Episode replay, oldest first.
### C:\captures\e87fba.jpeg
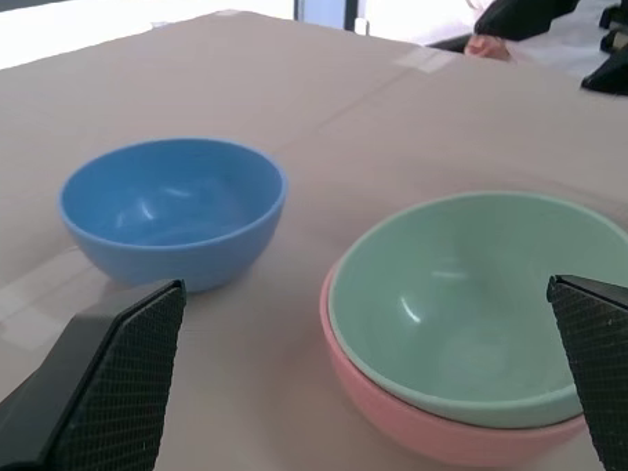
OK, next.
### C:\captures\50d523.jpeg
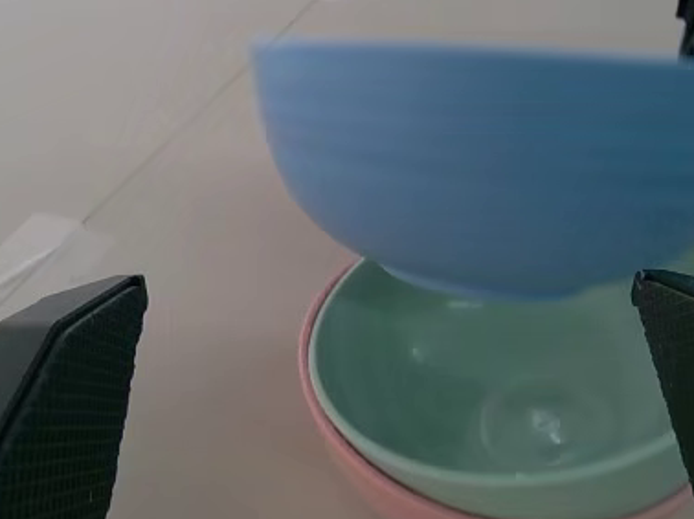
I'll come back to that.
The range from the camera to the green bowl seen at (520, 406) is 25.7 cm.
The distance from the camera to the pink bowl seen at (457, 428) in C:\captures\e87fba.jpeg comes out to 19.1 cm.
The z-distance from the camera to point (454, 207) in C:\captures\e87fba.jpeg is 28.8 cm.
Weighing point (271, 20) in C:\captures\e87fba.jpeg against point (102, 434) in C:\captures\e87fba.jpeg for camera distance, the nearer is point (102, 434) in C:\captures\e87fba.jpeg.
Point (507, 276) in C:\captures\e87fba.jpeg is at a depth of 28.6 cm.
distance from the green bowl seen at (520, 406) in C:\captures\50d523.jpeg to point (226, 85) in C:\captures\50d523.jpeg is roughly 34.9 cm
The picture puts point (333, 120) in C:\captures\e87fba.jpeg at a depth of 56.0 cm.
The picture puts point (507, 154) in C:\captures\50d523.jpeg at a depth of 15.0 cm.
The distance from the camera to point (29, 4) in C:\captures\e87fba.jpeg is 87.4 cm.
